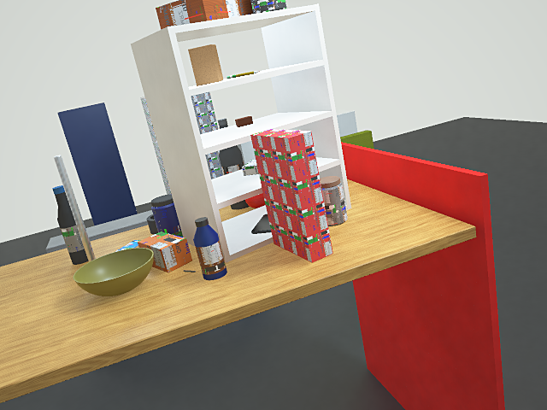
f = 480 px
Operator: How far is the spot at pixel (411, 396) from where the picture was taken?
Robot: about 5.7 ft
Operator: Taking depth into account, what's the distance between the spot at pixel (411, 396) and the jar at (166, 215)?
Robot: about 3.6 ft
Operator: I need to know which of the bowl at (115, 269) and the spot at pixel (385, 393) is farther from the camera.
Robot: the spot at pixel (385, 393)
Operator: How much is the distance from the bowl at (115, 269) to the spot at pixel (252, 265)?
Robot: about 1.2 ft
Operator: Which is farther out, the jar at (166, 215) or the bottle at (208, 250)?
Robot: the jar
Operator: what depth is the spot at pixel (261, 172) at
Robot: about 3.9 ft
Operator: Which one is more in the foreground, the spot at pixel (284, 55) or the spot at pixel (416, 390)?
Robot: the spot at pixel (284, 55)
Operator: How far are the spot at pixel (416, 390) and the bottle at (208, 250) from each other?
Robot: about 3.4 ft
